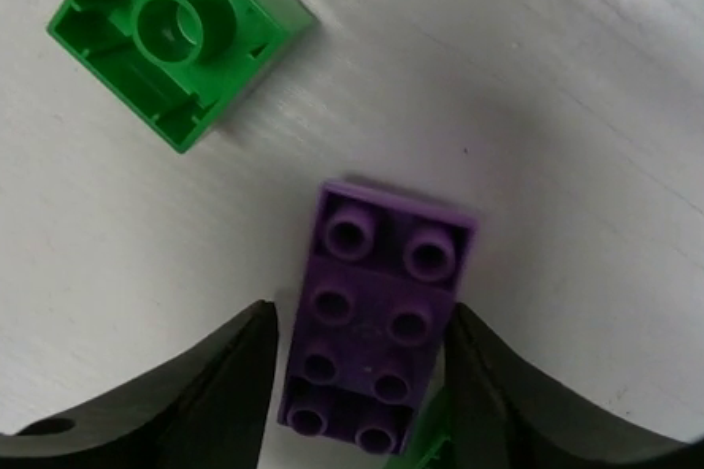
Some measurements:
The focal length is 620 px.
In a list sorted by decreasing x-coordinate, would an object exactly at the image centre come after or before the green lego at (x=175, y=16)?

Before.

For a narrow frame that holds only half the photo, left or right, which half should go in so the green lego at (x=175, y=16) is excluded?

Right.

